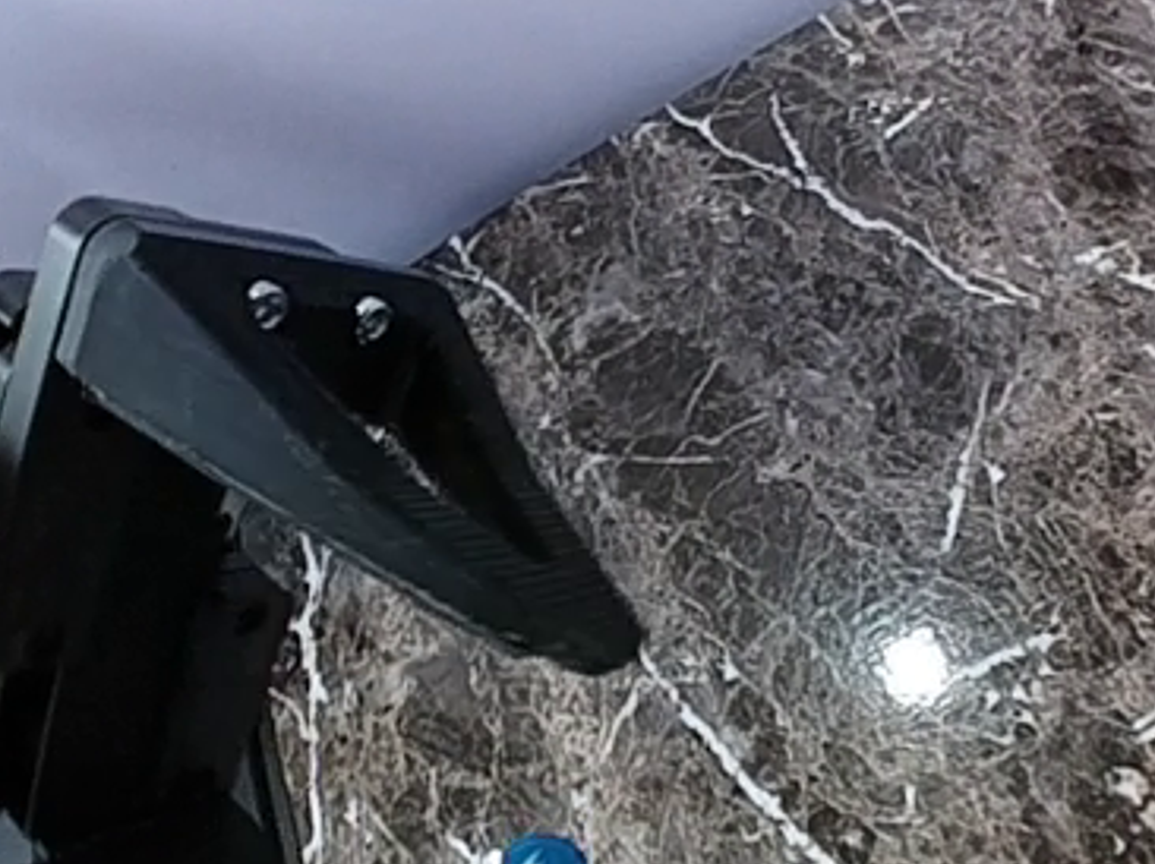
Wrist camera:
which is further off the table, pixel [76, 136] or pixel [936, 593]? Pixel [76, 136]
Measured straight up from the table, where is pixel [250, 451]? Roughly 32.2 centimetres
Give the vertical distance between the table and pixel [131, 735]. Roughly 26.9 centimetres
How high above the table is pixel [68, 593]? Roughly 30.6 centimetres
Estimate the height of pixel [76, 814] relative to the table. Roughly 27.0 centimetres
